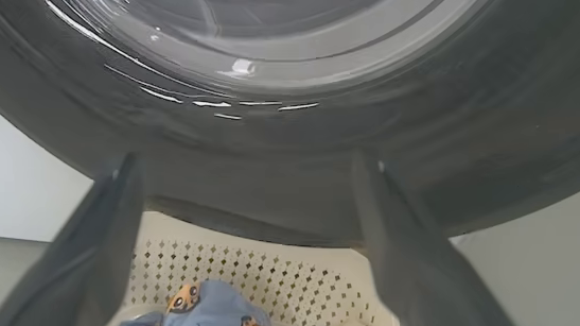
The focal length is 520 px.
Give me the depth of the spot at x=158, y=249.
Around 48.6 centimetres.
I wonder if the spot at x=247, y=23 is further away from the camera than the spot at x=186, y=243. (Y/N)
N.
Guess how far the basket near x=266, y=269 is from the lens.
Around 50.6 centimetres.
